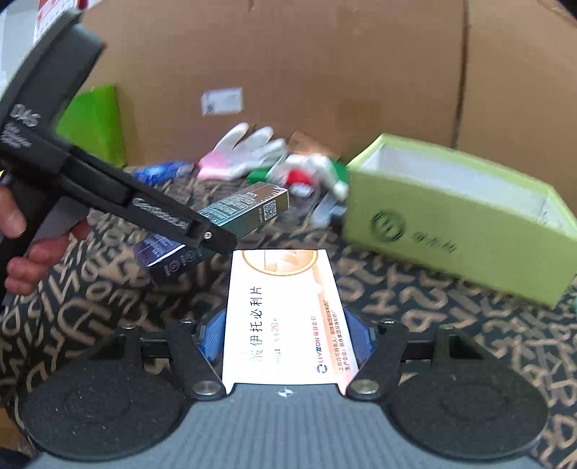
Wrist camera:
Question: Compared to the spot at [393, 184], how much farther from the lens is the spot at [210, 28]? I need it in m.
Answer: 0.126

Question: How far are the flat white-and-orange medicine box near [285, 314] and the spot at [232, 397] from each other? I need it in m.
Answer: 0.052

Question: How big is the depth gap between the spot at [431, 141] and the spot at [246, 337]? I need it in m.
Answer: 0.239

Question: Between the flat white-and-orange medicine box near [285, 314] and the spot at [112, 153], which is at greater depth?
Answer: spot at [112, 153]

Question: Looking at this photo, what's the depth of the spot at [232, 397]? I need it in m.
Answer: 0.052

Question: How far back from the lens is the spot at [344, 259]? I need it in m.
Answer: 0.245

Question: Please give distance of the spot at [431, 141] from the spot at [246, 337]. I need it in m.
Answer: 0.376

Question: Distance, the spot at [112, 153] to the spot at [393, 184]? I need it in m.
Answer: 0.573

